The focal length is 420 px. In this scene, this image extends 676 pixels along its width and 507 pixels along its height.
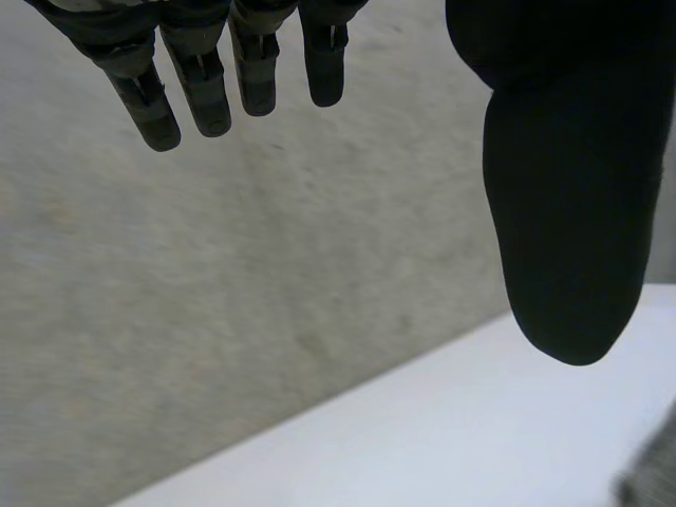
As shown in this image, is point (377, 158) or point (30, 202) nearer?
point (30, 202)

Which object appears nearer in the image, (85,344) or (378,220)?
(85,344)

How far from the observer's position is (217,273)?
627 millimetres

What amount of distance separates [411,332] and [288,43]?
54.1cm

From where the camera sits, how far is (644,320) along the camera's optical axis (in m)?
0.673

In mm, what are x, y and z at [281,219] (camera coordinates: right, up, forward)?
(-92, 61, 668)

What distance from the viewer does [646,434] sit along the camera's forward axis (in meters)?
0.448

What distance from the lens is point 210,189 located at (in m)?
0.626

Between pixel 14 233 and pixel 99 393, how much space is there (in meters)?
0.237

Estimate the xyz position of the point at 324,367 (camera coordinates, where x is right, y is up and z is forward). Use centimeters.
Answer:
(-2.4, -18.4, 69.1)

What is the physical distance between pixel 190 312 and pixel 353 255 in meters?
0.279

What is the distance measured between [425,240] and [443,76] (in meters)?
0.323

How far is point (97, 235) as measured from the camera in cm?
56.4

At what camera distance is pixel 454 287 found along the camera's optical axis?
80.0 cm

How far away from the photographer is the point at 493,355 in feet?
2.294

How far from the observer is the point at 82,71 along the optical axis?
0.560 m

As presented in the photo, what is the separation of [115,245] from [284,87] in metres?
0.358

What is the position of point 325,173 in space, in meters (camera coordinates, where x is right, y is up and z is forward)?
(-0.022, 0.141, 0.701)

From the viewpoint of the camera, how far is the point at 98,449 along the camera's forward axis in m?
0.560

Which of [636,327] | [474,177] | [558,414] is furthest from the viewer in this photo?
[474,177]

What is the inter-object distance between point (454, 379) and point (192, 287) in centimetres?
42.9

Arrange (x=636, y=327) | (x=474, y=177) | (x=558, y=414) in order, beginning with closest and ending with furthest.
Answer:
1. (x=558, y=414)
2. (x=636, y=327)
3. (x=474, y=177)

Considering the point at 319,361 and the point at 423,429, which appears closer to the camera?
the point at 423,429
